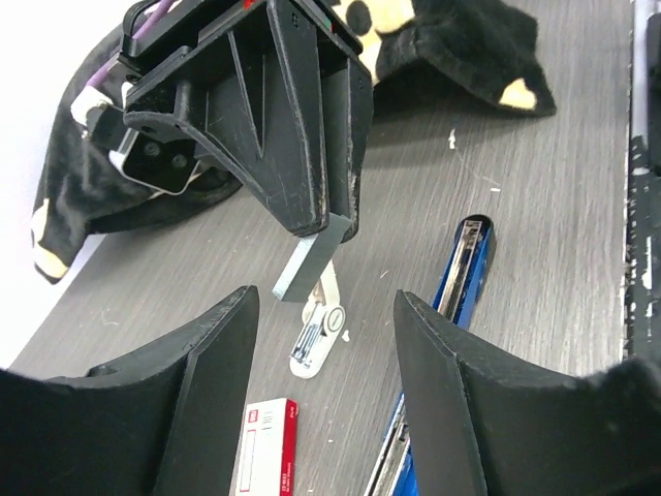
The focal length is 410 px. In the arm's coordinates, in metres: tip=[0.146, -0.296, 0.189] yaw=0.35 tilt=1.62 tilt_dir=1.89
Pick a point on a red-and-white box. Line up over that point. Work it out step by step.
Red-and-white box: at (266, 455)
Where the gripper would land: (324, 295)
Offset right in the picture ~ -0.127 m
Offset up in the picture ~ -0.001 m
Picture right, in the arm's axes = (cos(yaw), sin(yaw)) = (cos(0.35), sin(0.35)) = (0.939, 0.343)
Picture up, in the arm's axes = (-sin(yaw), cos(yaw)) = (-0.343, 0.939)
Move = offset right * picture right + offset up * picture up = -0.127 * (0.939, 0.343) + (-0.001) * (-0.343, 0.939) = (-0.119, -0.045) m
New position = tip + move = (0.146, -0.296) + (-0.119, -0.045) = (0.027, -0.341) m
Length of the move = sqrt((-0.119)**2 + (-0.045)**2) = 0.127 m
Lined up before moving (within 0.02 m)? 0.127 >= 0.02, so no
